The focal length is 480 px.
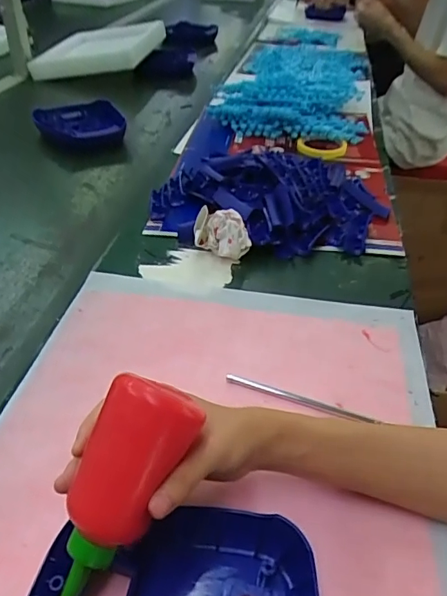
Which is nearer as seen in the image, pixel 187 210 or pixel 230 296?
pixel 230 296

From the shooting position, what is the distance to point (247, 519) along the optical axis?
1.132 ft

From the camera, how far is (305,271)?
2.106 feet

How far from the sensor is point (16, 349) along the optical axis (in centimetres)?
51.4

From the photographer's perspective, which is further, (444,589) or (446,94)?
(446,94)

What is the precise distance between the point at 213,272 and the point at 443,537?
37.9cm

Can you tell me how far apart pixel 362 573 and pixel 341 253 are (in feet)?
1.38

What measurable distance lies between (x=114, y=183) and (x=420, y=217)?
0.74 metres

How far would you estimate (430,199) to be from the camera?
1.12m

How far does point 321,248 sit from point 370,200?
0.16 m

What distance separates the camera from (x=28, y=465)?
15.71 inches

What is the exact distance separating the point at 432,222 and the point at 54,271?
91.4 centimetres

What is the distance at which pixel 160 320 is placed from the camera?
54.5 centimetres

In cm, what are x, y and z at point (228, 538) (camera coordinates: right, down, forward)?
(0.4, 17.6, 35.1)

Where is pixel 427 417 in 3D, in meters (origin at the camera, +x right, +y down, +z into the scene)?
(0.198, 0.116, 0.462)

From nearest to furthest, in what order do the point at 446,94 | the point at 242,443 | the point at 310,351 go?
the point at 242,443, the point at 310,351, the point at 446,94

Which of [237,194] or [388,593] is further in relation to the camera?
[237,194]

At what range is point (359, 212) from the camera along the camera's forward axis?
0.72 m

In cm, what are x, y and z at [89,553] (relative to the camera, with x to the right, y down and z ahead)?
(-8.1, 15.4, 28.8)

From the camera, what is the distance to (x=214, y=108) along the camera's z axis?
1005 millimetres

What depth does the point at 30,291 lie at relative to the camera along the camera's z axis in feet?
1.97

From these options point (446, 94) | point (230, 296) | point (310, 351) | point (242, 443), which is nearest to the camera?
point (242, 443)

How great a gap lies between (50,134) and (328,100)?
0.58m
